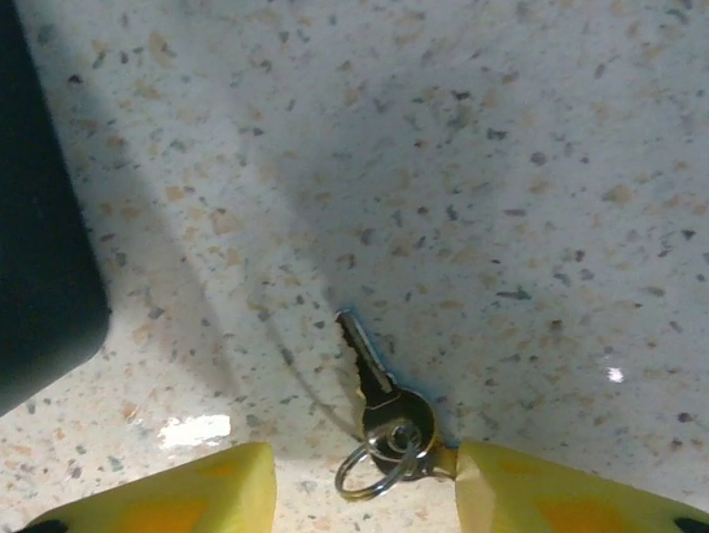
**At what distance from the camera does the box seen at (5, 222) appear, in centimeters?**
Roughly 7.4 centimeters from the viewpoint.

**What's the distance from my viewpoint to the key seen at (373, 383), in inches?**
Close to 3.6 inches.

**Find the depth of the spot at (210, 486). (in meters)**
Looks like 0.073 meters.

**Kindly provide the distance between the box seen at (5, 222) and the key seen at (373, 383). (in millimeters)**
Estimated: 64 millimeters.

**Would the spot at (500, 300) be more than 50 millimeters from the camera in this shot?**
Yes

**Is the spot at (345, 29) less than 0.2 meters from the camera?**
Yes

